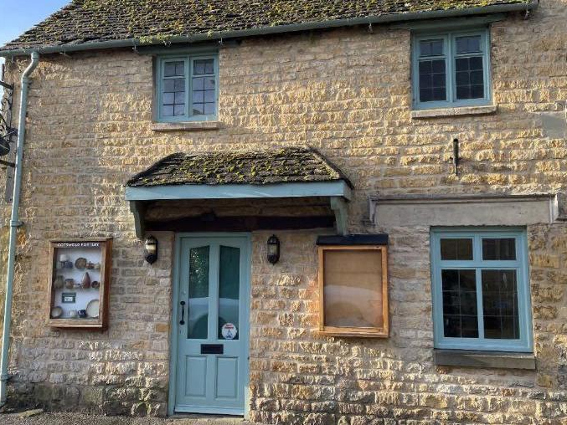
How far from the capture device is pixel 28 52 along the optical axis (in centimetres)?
718

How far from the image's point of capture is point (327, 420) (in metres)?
5.87

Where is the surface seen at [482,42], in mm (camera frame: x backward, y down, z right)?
(-6113, -2225, 2604)

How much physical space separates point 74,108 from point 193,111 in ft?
5.83

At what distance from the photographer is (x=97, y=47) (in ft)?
22.9

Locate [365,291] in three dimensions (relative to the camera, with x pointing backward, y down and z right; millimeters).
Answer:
(-5935, 993, 1033)

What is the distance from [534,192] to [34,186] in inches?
268

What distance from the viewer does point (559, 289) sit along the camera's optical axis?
18.0 ft

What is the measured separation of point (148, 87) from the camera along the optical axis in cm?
693

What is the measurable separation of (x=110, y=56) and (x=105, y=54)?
87 millimetres

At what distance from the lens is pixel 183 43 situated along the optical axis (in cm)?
683

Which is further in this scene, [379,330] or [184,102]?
[184,102]

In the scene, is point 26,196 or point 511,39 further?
point 26,196

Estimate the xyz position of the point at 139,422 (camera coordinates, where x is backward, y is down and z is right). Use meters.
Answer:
(-6.17, 2.69, -1.84)

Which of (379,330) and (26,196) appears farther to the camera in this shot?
(26,196)

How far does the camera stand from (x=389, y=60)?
6260 millimetres

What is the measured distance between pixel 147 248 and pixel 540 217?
502 cm

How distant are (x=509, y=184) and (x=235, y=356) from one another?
4133mm

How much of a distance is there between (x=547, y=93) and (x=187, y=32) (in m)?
4.87

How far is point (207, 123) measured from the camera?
669 cm

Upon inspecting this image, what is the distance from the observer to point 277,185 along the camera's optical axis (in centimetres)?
577
